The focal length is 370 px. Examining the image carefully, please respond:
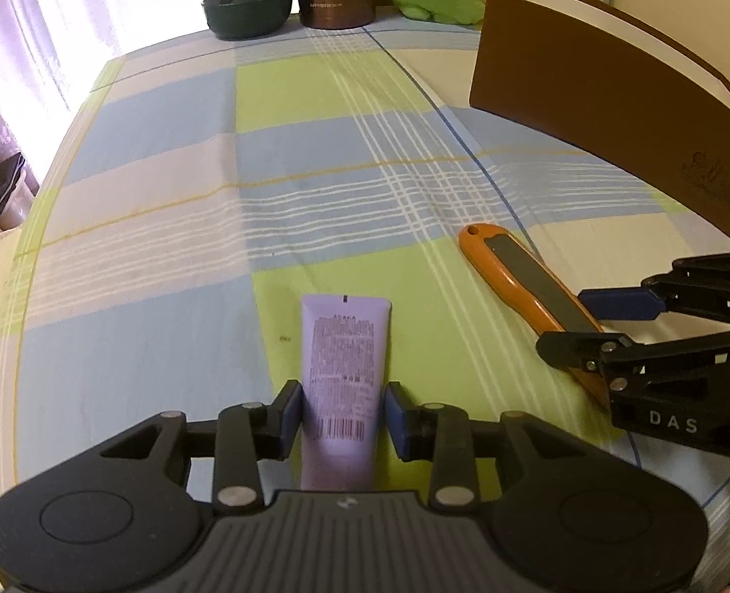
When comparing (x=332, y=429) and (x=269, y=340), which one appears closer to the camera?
(x=332, y=429)

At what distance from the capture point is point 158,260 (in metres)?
0.205

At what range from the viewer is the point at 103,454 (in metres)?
0.064

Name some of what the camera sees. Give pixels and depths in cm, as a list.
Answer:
- dark pot [247, 8]: 34.6 cm
- open brown box [606, 113]: 24.1 cm
- green plush [432, 2]: 39.6 cm
- brown canister [336, 5]: 38.0 cm
- knife [511, 277]: 18.9 cm
- lilac tube [344, 352]: 15.6 cm

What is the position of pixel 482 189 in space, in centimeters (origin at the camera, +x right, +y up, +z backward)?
(8.4, 7.6, -24.8)

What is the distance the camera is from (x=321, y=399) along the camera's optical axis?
144 millimetres

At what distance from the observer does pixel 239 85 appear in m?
0.317

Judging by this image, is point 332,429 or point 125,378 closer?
point 332,429

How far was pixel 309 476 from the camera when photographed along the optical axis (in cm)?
13.4

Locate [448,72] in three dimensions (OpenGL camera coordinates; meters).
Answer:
(0.093, 0.242, -0.343)

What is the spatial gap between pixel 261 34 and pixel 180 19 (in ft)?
3.307

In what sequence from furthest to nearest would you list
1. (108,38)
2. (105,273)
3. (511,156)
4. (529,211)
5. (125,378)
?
(108,38)
(511,156)
(529,211)
(105,273)
(125,378)

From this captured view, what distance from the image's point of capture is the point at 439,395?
0.172 meters

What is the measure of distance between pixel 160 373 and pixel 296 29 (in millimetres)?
477

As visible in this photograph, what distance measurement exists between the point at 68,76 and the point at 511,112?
1538 millimetres

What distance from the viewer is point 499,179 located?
0.254 m

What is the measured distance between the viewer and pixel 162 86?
325 mm

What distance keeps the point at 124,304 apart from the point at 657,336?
0.339m
